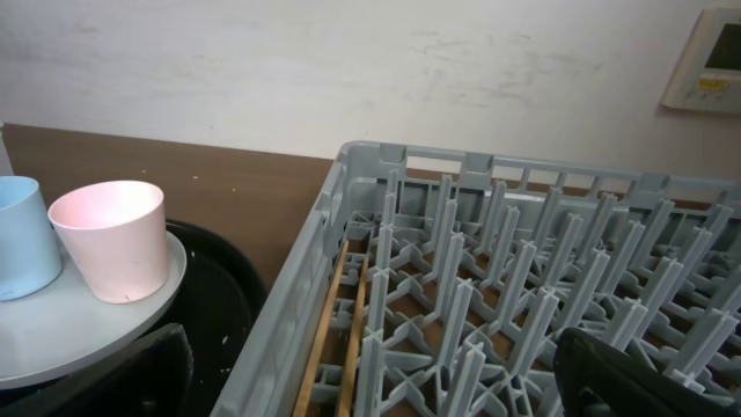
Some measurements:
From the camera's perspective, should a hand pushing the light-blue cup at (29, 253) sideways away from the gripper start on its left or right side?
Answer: right
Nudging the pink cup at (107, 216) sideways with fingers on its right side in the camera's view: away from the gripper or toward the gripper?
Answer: away from the gripper
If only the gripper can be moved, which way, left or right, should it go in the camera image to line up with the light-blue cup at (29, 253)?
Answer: left
